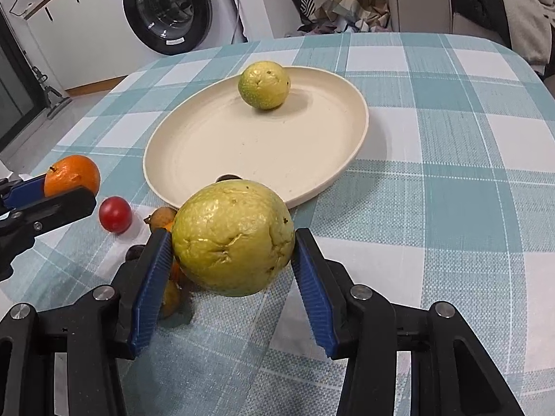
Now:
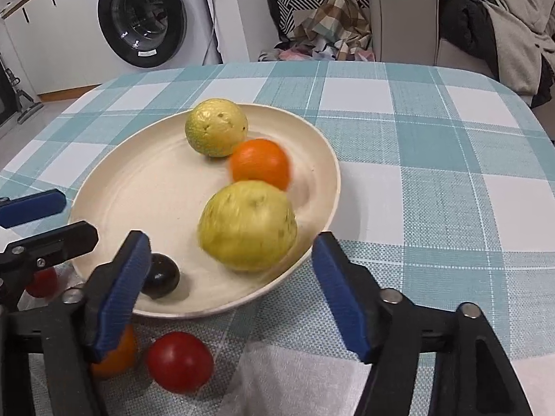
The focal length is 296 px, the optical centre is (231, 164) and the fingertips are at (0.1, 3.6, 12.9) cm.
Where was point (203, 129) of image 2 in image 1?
[255, 84]
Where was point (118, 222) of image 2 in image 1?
[187, 164]
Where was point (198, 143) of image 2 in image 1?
[252, 96]
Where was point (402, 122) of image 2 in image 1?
[416, 77]
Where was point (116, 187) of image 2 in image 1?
[182, 137]
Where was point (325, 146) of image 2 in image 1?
[356, 93]
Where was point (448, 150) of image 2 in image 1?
[455, 96]
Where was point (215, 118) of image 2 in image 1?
[264, 74]
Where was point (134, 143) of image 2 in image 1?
[190, 104]
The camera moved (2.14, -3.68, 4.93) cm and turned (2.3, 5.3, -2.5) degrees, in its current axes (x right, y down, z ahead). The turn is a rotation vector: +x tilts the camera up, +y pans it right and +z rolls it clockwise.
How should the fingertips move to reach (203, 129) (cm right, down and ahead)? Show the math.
In image 1: (255, 84)
Lens distortion: too large to triangulate
Depth ≈ 22.0 cm
Right of the camera = (x − centre x) × depth / focal length = (203 − 231) × 22.0 / 296 = -2.1 cm
Down from the camera = (y − centre y) × depth / focal length = (129 − 164) × 22.0 / 296 = -2.6 cm
From the fingertips = (right, down, depth) − fingertips = (-2.1, -2.6, 22.0) − (0.1, 3.6, 12.9) = (-2.2, -6.2, 9.1) cm
Between the fingers? no
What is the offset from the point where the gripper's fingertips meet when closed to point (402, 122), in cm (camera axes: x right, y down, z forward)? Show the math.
In image 1: (416, 77)
Lens distortion: too large to triangulate
Depth ≈ 23.8 cm
Right of the camera ≈ 15.8 cm
Down from the camera ≈ -3.9 cm
From the fingertips = (right, down, depth) − fingertips = (15.8, -3.9, 23.8) − (0.1, 3.6, 12.9) = (15.7, -7.5, 10.9) cm
Between the fingers? no
